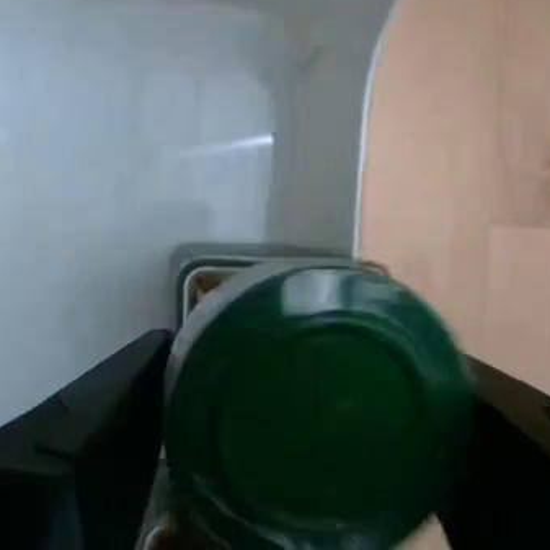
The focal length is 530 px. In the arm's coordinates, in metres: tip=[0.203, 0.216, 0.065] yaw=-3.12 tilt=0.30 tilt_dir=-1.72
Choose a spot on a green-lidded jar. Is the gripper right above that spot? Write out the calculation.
Green-lidded jar: at (317, 403)
Where the gripper would land: (285, 348)
Offset right in the image ≈ -0.001 m
Offset up in the image ≈ 0.000 m
Image right, in the arm's axes = (cos(yaw), sin(yaw)) = (cos(-3.12), sin(-3.12)) = (-1.000, -0.022)
Image up, in the arm's axes = (-sin(yaw), cos(yaw)) = (0.022, -1.000)
Move = offset right × image right + offset up × image up = -0.001 × (-1.000, -0.022) + 0.000 × (0.022, -1.000) = (0.001, 0.000) m
Target = tip + move = (0.203, 0.216) + (0.001, 0.000) = (0.204, 0.216) m
Length of the move = √(0.001² + 0.000²) = 0.001 m
Lined up (within 0.02 m)? 0.001 < 0.02, so yes
